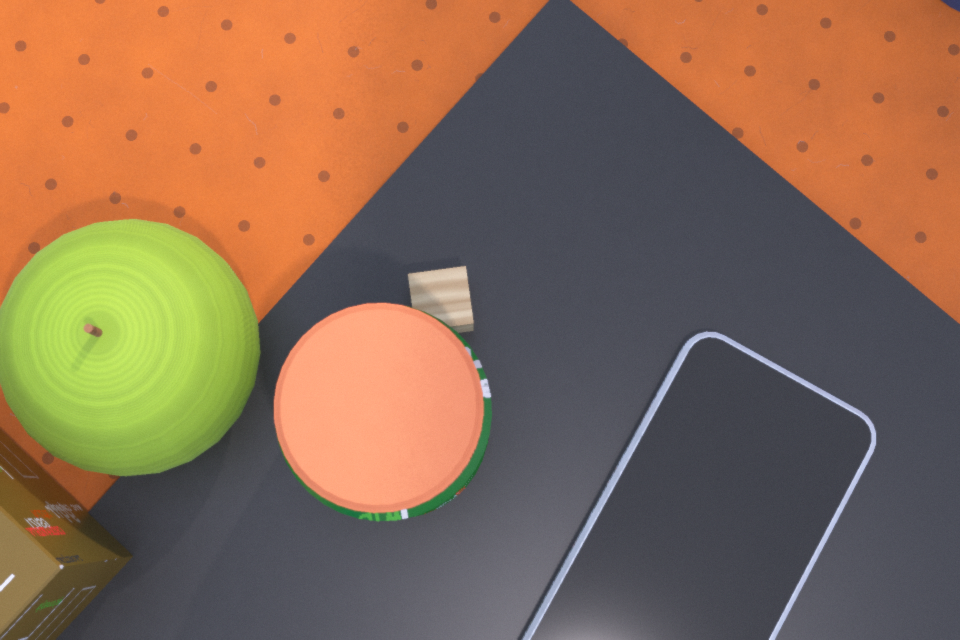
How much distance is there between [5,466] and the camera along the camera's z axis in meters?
0.418

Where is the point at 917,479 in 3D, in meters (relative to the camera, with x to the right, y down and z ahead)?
(0.146, 0.053, 0.456)

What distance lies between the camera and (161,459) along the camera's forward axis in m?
0.407

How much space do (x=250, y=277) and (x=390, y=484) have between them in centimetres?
13.6

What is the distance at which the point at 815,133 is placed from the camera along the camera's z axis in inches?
18.68

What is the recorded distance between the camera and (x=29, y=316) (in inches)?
15.49

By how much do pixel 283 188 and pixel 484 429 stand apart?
0.139m

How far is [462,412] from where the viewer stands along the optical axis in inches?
14.14

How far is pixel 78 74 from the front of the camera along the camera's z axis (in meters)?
0.476

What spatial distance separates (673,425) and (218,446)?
0.495ft

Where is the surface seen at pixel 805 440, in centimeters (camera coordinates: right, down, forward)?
(10.7, 3.9, 44.9)

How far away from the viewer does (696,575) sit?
44.3 cm

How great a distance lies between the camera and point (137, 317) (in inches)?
15.34

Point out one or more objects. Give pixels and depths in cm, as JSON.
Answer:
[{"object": "cube", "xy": [444, 296], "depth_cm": 44.4}]

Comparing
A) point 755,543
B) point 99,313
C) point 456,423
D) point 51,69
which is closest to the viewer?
point 456,423

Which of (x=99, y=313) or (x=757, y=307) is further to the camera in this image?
(x=757, y=307)

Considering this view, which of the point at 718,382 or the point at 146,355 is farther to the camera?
the point at 718,382

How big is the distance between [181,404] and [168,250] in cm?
4.6
